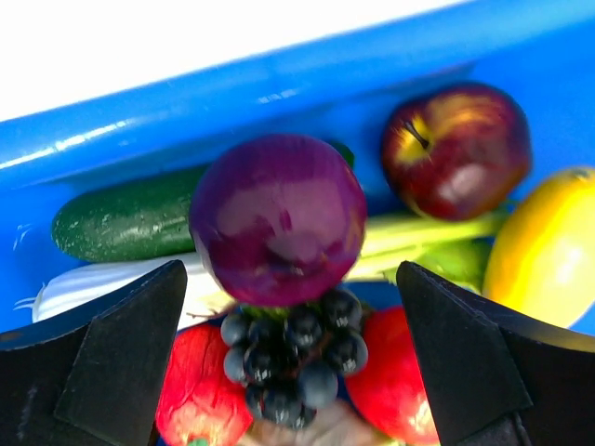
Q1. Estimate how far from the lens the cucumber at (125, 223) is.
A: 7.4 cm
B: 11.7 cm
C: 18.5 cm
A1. C

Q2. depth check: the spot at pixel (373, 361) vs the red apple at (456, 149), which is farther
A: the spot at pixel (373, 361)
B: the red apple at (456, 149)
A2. A

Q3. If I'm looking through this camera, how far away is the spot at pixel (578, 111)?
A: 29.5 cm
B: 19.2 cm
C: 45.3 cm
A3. B

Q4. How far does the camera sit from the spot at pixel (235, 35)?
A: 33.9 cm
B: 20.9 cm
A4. B

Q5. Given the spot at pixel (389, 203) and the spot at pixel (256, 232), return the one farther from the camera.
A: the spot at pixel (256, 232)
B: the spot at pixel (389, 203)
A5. B

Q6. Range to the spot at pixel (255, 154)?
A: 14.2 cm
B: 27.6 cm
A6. A

